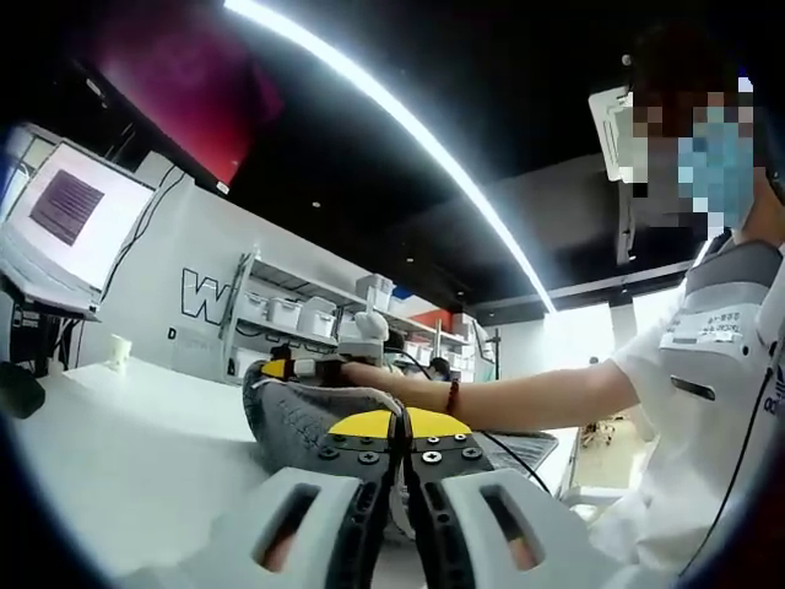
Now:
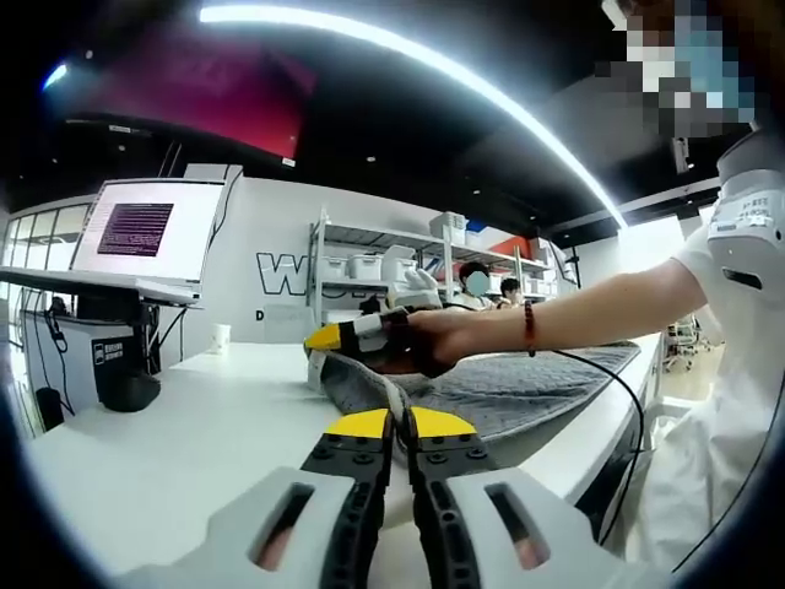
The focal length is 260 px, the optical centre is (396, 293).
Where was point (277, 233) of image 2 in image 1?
[206, 254]
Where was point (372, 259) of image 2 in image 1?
[292, 306]
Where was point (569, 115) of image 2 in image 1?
[519, 199]
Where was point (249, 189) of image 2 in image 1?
[194, 200]
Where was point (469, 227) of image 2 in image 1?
[394, 293]
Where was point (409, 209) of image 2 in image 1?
[339, 263]
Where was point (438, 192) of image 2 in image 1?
[371, 252]
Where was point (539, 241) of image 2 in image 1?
[462, 316]
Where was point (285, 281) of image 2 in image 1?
[203, 305]
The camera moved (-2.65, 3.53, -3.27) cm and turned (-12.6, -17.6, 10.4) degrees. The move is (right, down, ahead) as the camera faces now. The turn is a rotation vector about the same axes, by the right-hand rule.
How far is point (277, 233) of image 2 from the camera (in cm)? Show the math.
In image 1: (206, 254)
Lens distortion: too large to triangulate
Depth ≈ 269.6 cm
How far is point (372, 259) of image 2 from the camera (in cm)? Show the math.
In image 1: (292, 306)
Lens distortion: small
Without the rotation = (292, 306) rotated by (12.6, 17.6, -10.4) degrees = (375, 260)
Disparity in x = 375 - 372 = 3 px, too small to triangulate
Depth ≈ 253.4 cm
